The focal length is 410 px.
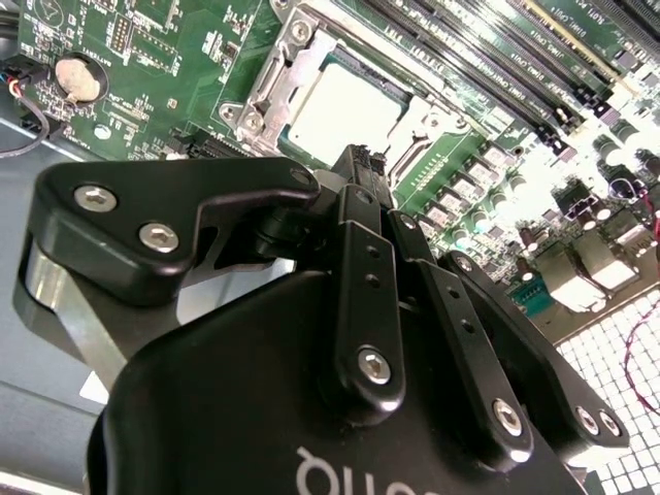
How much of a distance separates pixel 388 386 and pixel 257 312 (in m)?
0.027

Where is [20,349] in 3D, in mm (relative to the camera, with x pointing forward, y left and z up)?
(146, 112, -37)

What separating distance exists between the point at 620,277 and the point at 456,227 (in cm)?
8.4

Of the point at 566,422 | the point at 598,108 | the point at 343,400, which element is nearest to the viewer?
the point at 343,400

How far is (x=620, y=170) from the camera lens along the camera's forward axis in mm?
197

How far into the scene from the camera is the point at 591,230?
0.220 metres

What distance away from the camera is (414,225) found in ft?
0.446

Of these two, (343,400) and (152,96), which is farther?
(152,96)

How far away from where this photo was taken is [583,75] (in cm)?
16.8

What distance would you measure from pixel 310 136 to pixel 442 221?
0.275 feet

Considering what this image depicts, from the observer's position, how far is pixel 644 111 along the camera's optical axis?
7.04 inches

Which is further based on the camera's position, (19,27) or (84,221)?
(19,27)

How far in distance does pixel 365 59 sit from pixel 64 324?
15.0 centimetres

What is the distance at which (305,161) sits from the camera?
0.210 m

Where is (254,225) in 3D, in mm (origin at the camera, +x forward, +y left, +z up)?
(113, 20, 6)

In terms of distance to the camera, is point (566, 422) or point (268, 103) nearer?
point (566, 422)

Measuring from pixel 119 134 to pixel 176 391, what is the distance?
195mm

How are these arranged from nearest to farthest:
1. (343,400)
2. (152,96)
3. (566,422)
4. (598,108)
1. (343,400)
2. (566,422)
3. (598,108)
4. (152,96)

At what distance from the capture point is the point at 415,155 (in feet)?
0.652

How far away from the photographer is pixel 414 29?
0.542 feet

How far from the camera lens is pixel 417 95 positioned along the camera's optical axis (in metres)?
0.180

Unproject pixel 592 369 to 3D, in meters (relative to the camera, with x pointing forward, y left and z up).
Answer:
(0.205, -0.134, -0.063)

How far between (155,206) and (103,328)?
0.97 inches
